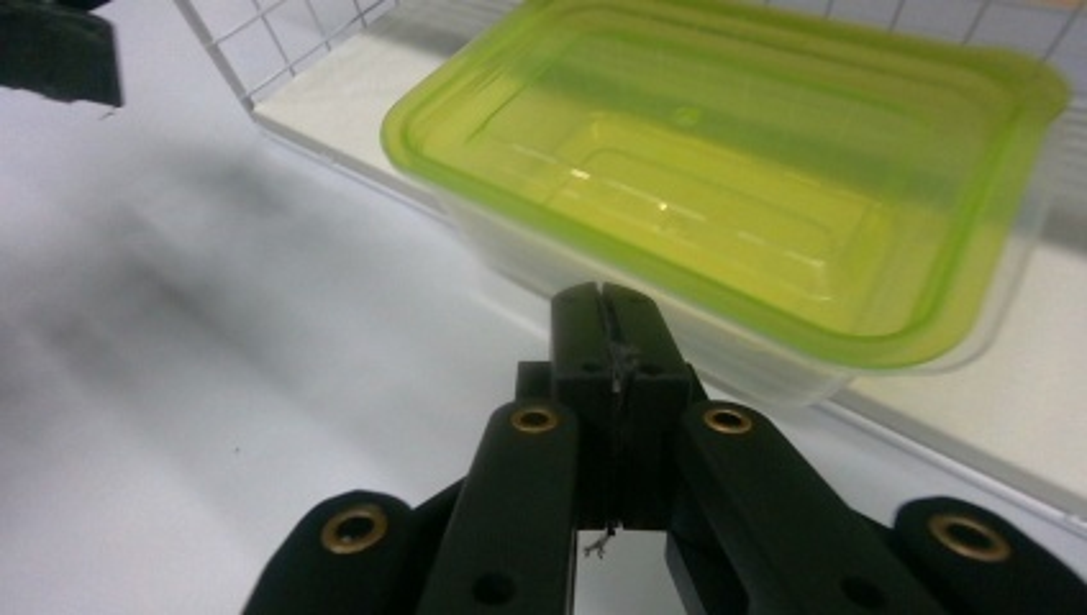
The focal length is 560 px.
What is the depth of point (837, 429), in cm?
15.8
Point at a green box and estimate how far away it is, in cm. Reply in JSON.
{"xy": [719, 165], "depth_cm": 20.0}
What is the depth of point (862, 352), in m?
0.106
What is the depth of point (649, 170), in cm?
20.3
